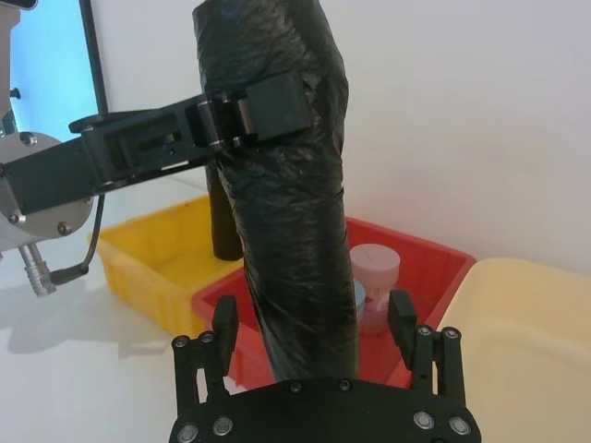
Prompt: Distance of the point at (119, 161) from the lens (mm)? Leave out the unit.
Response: 130

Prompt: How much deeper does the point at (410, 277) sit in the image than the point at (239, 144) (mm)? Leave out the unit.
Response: 298

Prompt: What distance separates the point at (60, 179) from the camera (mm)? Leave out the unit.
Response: 160

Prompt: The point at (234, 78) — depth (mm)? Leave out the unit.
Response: 128

